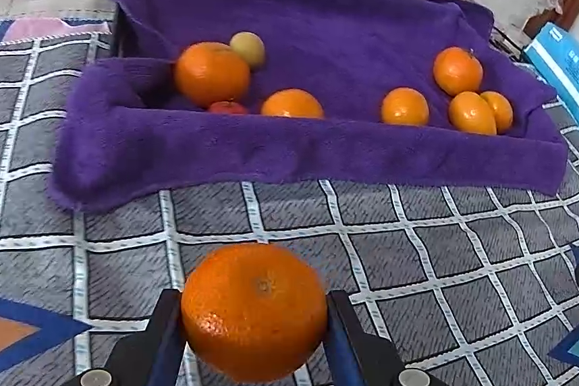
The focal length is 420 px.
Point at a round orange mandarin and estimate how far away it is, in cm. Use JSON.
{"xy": [254, 311], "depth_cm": 9.9}
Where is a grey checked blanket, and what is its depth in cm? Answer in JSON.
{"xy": [396, 240], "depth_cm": 20.6}
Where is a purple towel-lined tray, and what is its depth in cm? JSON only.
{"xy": [328, 159], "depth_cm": 20.7}
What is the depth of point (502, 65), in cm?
31.4
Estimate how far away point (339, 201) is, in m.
0.212
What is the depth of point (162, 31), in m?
0.274
